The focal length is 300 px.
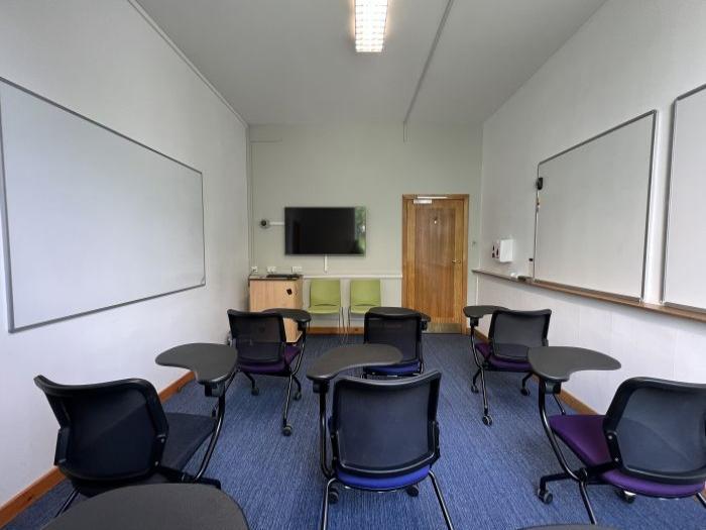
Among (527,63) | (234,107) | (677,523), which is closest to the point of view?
(677,523)

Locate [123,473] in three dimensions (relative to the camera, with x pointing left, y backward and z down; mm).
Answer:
(879, -1156, 799)

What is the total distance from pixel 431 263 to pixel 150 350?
372 cm

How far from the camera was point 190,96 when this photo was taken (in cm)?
306

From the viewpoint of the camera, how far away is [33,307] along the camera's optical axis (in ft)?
5.20

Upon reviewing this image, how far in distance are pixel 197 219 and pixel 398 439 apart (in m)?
2.90

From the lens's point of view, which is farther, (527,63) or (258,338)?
(527,63)

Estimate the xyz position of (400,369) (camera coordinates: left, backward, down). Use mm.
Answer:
(-363, -2291, 796)

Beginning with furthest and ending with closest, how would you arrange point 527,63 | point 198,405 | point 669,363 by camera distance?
1. point 527,63
2. point 198,405
3. point 669,363

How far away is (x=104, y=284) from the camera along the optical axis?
2010 mm

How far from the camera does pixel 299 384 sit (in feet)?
8.71

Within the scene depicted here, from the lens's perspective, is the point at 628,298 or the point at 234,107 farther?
the point at 234,107

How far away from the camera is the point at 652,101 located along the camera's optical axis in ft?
6.32

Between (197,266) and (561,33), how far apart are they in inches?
159

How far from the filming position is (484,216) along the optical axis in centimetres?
452

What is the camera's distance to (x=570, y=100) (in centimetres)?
269

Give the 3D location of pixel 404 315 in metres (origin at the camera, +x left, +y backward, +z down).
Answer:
(-0.39, -2.26, 0.38)

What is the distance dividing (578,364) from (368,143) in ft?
13.0

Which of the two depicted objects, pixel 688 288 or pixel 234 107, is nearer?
pixel 688 288

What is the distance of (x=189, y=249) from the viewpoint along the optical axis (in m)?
3.00

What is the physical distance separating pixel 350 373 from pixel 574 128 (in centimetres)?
307

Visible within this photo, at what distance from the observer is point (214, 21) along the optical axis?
2516mm

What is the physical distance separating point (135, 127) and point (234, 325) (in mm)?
1690
